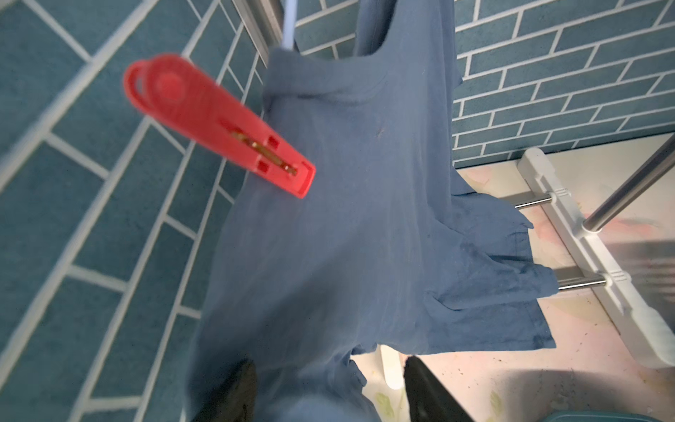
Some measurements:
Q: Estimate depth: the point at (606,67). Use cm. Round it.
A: 41 cm
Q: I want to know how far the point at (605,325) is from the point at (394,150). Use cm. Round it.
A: 50 cm
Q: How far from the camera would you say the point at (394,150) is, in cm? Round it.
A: 17 cm
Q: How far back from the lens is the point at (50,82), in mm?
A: 147 mm
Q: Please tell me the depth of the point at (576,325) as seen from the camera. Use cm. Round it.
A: 40 cm
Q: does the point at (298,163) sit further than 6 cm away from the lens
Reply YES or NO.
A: YES
